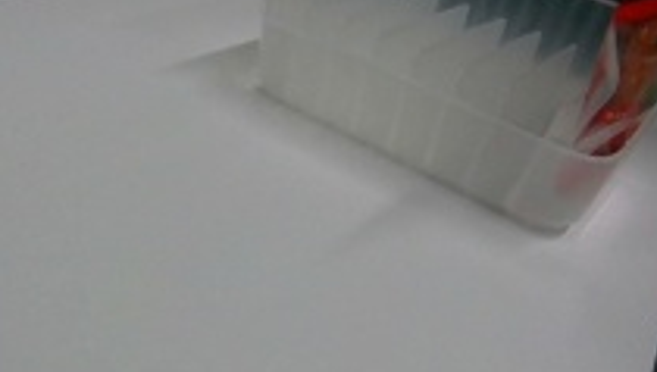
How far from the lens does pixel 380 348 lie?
27.0 cm

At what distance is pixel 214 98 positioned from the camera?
0.427m

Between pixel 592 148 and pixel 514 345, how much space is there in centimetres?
12.8

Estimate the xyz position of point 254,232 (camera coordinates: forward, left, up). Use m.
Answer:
(0.316, 0.035, -0.022)

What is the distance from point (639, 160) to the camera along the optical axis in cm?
49.1

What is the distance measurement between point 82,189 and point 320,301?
126 mm

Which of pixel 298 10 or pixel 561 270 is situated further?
pixel 298 10

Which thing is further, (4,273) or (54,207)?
(54,207)

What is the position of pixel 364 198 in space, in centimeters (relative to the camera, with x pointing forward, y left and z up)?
(36.6, -1.8, -0.7)

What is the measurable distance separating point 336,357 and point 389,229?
0.101m

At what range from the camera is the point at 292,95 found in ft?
1.412

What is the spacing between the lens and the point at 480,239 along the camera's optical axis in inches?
14.11

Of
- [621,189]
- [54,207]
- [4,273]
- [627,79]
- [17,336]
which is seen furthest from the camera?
[621,189]

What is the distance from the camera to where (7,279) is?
252 millimetres

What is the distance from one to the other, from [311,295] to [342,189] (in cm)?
9.4

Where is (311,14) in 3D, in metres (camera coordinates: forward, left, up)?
(0.415, 0.012, 0.100)

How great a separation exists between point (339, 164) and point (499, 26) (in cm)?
15.9

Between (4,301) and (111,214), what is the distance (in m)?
0.072

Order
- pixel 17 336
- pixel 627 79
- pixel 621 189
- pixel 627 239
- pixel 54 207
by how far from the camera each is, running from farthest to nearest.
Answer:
1. pixel 621 189
2. pixel 627 239
3. pixel 627 79
4. pixel 54 207
5. pixel 17 336

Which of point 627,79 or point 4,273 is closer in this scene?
point 4,273

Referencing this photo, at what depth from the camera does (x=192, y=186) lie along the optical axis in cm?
33.8

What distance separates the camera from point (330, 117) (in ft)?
1.381

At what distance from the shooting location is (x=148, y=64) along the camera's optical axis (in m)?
0.447
